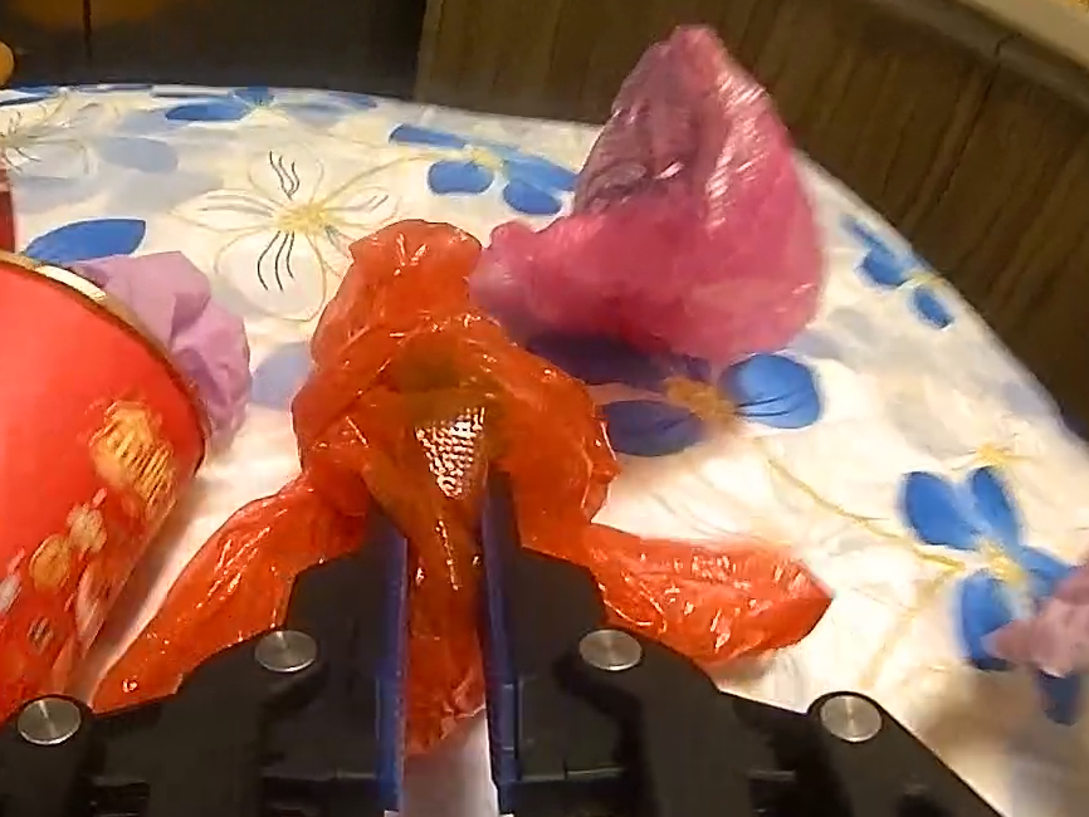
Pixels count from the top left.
width of the pink bag near 677,210, in millimetres? Roughly is fine. Spell it out.
seventy-five millimetres
How far does the crumpled red plastic bag near 450,361 lie from the point of view of this shot, in millimetres? Roughly is fine. Spell it out.
one hundred thirty millimetres
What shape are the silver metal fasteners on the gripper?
They are round.
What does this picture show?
It shows a black gripper at a crumpled orange-red plastic bag on a flower-patterned tablecloth, with a pink bag and a red container nearby.
What's the range from the camera to the pink bag near 677,210, in millimetres? Roughly is fine. Spell it out.
one hundred sixty-one millimetres
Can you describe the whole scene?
A black gripper with two jaws is at an orange-red plastic bag on a table covered with a white cloth with blue flowers. A pink plastic bag sits behind it, and a red container with a metallic rim is on the left with something light purple beside it. Dark brown wood-like panels are visible beyond the table.
